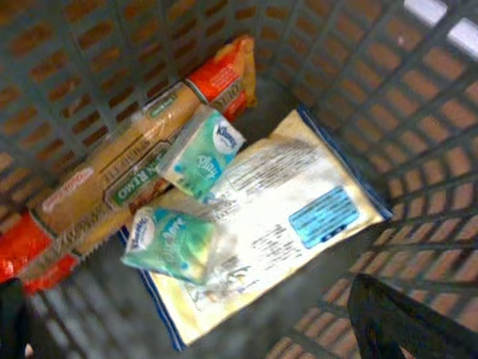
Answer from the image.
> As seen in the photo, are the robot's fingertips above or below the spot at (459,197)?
Below
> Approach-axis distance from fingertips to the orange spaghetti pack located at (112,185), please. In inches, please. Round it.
7 inches
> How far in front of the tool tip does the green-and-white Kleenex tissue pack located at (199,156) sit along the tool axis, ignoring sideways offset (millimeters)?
196 millimeters
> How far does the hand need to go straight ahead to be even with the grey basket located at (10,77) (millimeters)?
125 millimeters
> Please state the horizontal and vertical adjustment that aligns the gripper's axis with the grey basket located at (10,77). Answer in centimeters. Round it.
Left: 11 centimeters, up: 4 centimeters
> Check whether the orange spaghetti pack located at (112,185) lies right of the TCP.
No
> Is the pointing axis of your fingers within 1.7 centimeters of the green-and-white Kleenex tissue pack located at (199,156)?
No
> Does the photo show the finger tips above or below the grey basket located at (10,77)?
Below
